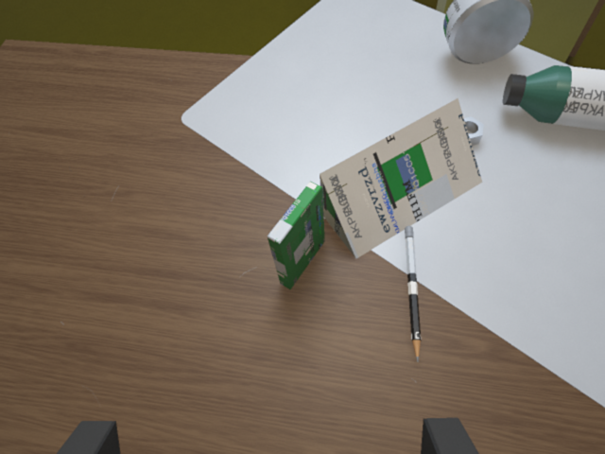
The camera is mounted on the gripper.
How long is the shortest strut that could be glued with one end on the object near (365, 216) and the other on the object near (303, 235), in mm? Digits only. 14
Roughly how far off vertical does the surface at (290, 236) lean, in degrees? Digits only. 1
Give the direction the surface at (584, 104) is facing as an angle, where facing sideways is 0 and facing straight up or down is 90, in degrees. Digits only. 31
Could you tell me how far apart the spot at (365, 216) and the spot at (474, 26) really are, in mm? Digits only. 241
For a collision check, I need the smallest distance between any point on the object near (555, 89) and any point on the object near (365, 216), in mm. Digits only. 68
